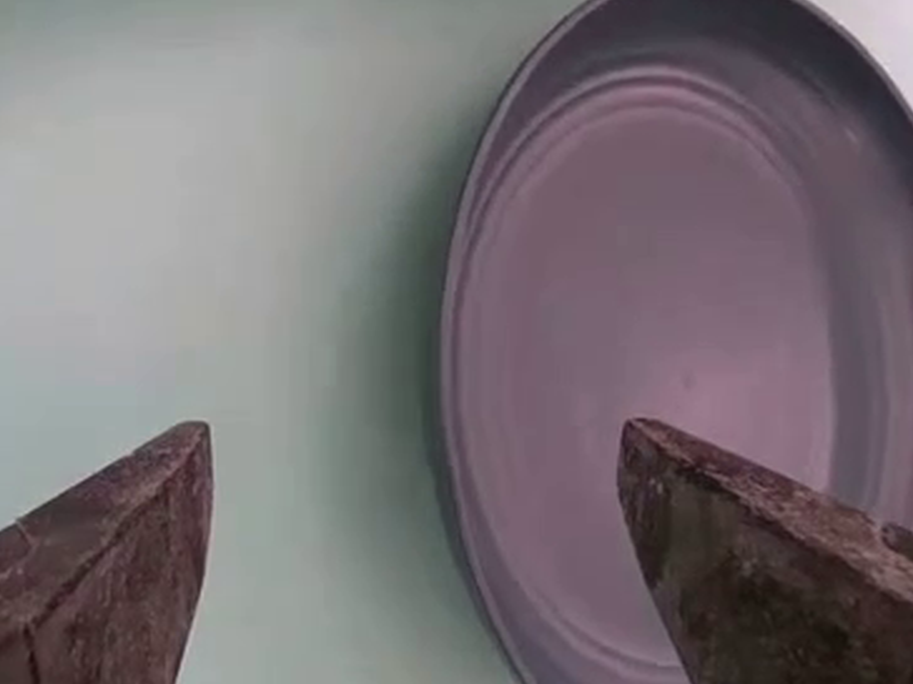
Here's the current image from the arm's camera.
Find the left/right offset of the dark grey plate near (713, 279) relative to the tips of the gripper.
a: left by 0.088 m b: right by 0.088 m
b
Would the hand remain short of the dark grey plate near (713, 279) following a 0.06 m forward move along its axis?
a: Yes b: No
a
